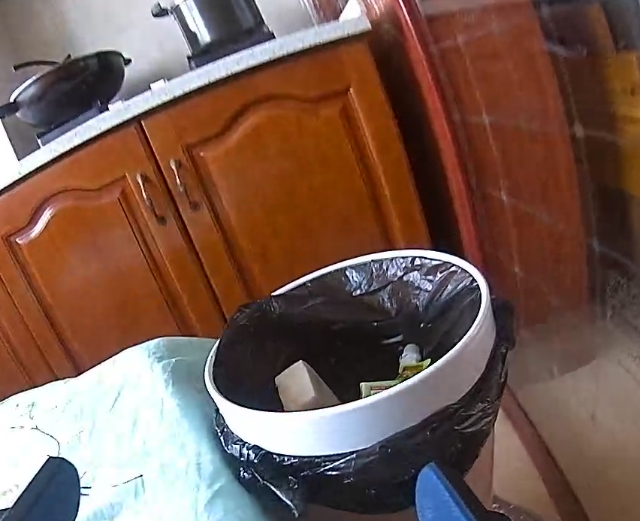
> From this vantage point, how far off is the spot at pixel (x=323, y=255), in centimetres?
92.7 cm.
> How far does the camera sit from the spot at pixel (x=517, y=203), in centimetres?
58.7 cm.
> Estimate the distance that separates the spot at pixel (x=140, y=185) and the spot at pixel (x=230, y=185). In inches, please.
6.9 in.
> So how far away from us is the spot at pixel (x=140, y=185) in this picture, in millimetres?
845 mm.
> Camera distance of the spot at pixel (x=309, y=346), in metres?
0.398 m.
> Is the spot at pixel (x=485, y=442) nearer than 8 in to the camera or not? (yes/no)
No.
